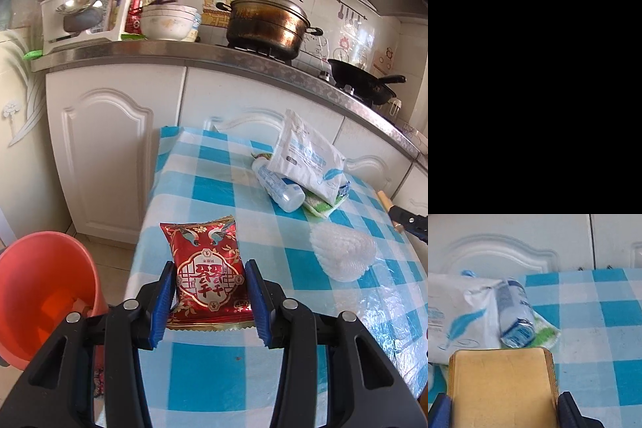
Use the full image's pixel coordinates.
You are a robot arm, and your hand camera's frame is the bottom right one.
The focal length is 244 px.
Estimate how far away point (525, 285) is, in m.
0.391
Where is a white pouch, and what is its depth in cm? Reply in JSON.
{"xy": [430, 321], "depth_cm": 23.1}
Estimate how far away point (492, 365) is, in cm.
13.2
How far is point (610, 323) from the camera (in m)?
0.281
